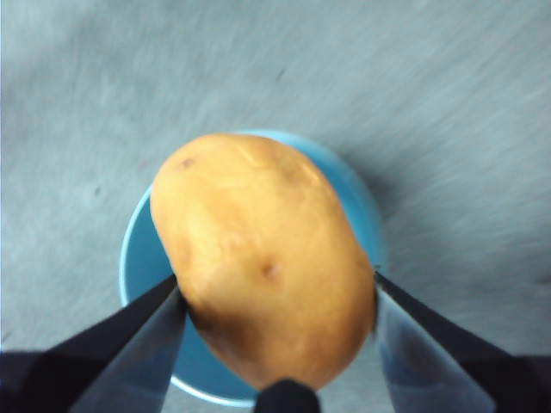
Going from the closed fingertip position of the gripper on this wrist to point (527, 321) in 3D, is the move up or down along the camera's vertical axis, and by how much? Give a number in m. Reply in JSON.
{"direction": "down", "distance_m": 0.030}

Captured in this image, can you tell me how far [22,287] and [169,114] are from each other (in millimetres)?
149

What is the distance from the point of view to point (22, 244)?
26.3 cm

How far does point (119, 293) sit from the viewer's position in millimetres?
238

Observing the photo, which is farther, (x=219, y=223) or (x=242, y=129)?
(x=242, y=129)

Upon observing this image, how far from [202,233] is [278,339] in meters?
0.032

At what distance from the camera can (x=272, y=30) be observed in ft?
0.863

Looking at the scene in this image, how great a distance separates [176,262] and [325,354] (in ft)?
0.151

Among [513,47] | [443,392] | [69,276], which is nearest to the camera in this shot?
[443,392]

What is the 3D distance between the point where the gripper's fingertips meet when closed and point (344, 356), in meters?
0.038

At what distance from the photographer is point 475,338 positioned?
0.090m

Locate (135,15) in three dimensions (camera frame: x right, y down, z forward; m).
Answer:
(-0.111, -0.144, 0.294)

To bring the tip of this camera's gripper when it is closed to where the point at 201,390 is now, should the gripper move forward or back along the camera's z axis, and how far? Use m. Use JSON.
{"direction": "forward", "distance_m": 0.025}

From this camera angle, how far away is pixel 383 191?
21.7 centimetres

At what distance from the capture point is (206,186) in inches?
4.11

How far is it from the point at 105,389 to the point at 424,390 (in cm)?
7.0

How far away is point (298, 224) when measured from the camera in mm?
101

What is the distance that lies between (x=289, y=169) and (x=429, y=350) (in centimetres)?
5.8

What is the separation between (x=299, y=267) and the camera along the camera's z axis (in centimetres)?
9.8

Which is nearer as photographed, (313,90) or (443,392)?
(443,392)

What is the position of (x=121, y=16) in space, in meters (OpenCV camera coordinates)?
(-0.122, -0.144, 0.297)

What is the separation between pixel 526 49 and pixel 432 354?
8.24 inches

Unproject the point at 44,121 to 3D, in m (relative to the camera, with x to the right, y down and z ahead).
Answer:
(-0.174, -0.061, 0.285)

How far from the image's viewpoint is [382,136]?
22.6cm

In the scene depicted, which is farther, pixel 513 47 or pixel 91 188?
pixel 91 188

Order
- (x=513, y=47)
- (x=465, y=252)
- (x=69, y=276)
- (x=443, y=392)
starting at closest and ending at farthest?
(x=443, y=392) < (x=465, y=252) < (x=513, y=47) < (x=69, y=276)

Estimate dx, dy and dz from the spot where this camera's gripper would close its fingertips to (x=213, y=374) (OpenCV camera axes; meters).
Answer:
(-0.030, 0.048, 0.035)
